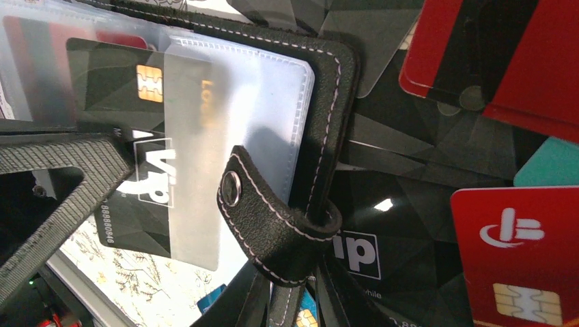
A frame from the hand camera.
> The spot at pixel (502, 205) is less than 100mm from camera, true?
yes
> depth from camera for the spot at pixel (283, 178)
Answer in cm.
8.4
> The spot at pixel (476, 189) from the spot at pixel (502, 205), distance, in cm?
0.6
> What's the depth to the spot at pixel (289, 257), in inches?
2.9
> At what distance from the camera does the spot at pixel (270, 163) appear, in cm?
8.5
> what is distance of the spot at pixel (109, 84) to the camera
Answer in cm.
10.4
